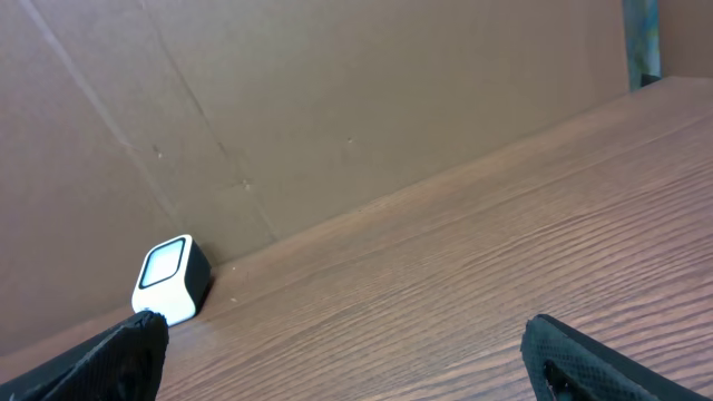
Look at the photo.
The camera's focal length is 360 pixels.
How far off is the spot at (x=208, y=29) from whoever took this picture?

0.531 meters

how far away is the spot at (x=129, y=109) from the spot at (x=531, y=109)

0.660 meters

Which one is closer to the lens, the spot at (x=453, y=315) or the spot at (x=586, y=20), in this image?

the spot at (x=453, y=315)

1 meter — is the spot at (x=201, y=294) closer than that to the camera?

yes

